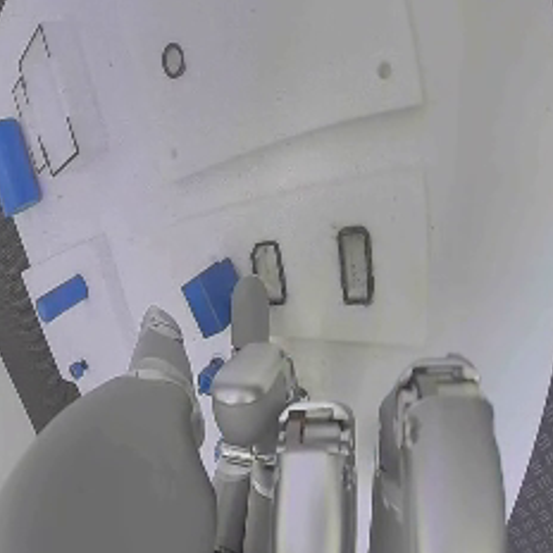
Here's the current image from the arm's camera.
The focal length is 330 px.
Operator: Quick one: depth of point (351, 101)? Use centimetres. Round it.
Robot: approx. 10 cm
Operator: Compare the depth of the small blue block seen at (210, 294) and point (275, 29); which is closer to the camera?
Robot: point (275, 29)
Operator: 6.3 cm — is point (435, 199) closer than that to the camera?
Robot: no
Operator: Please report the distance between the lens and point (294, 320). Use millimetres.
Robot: approx. 138 mm
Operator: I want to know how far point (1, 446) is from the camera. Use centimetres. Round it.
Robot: approx. 96 cm
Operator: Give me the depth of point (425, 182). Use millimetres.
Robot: approx. 104 mm
